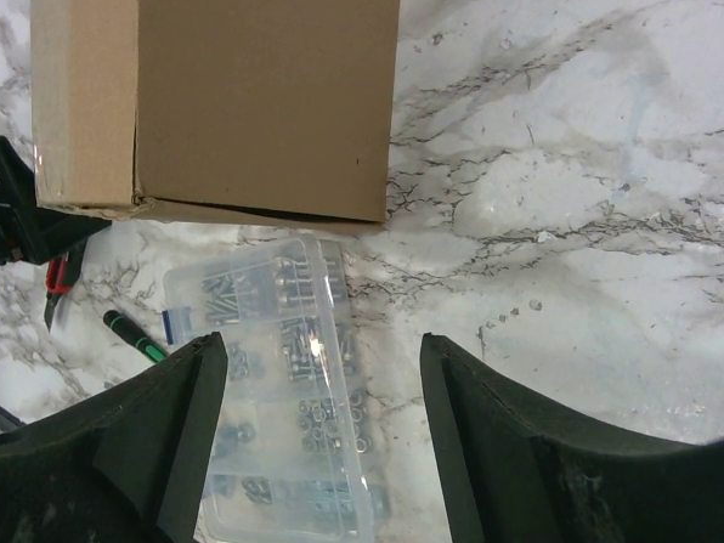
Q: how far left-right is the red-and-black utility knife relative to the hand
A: 10.5 inches left
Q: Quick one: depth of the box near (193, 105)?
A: about 6.6 inches
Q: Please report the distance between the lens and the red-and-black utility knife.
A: about 18.4 inches
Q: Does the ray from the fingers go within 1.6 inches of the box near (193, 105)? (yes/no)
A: no
